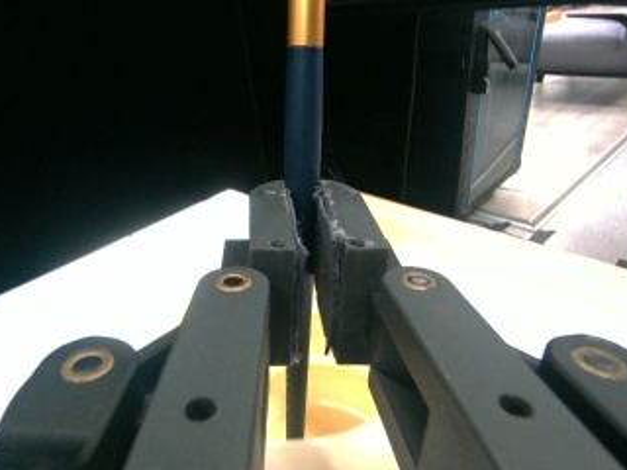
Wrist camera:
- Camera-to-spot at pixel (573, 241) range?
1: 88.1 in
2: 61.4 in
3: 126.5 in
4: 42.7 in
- 2: 61.4 in
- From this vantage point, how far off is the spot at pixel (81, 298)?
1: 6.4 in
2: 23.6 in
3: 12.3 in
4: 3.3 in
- 3: 12.3 in
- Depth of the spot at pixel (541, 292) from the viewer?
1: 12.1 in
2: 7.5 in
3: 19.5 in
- 1: 12.1 in
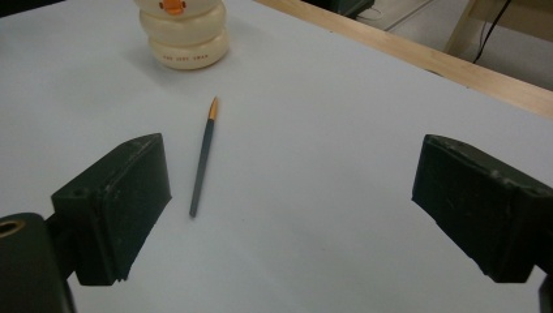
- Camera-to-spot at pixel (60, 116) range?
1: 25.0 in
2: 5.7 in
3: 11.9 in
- 3: 11.9 in
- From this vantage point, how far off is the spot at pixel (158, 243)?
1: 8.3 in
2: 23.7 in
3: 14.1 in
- 1: 8.3 in
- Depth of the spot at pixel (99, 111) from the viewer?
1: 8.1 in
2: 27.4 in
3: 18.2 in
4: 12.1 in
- 4: 12.1 in
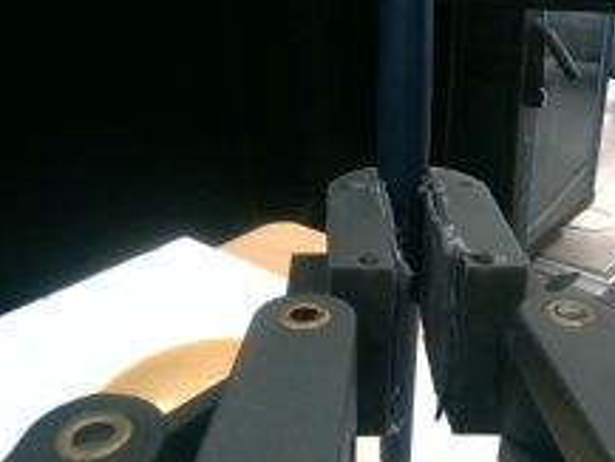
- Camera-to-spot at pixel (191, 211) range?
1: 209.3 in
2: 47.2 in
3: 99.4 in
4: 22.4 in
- 2: 47.2 in
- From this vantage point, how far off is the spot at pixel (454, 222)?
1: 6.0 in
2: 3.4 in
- 2: 3.4 in
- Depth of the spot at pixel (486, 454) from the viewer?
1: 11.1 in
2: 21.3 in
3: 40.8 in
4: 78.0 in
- 1: 11.1 in
